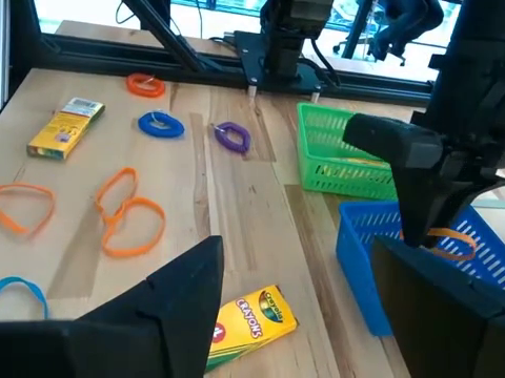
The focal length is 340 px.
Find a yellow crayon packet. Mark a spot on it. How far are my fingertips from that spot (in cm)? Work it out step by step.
Where the fingertips would meet: pixel (304, 246), depth ≈ 10.9 cm
Yellow crayon packet: pixel (257, 319), depth ≈ 25.9 cm
Ahead = object depth - fingertip depth = 25.9 - 10.9 = 15.0 cm
Right of the fingertips ≈ -2.2 cm
Down from the fingertips ≈ 8.2 cm
Total distance = √(ahead² + right² + down²) = √(15.0² + (-2.2)² + 8.2²) = 17.2 cm
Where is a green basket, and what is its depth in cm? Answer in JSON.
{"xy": [334, 174], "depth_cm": 38.3}
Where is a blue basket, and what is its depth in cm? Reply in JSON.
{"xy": [368, 218], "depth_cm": 32.6}
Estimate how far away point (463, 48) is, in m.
0.218
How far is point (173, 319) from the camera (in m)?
0.063
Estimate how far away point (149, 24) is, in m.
0.465
